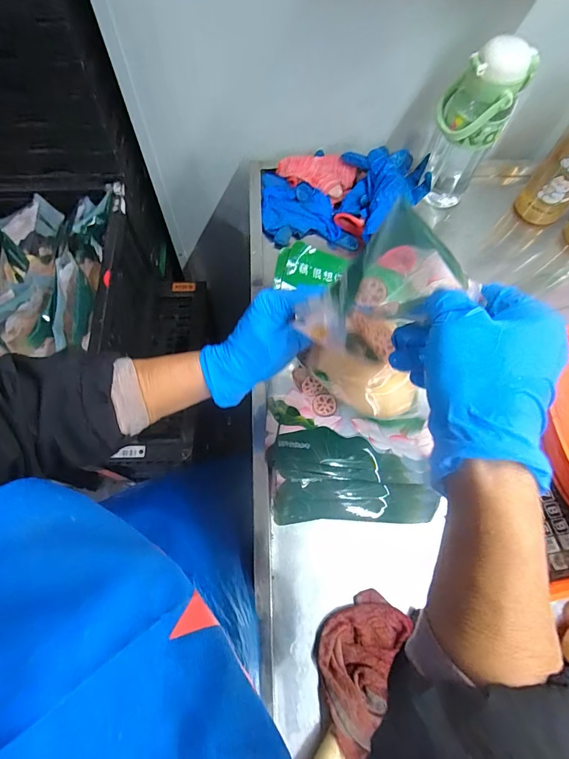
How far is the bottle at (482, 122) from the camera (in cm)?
55.9
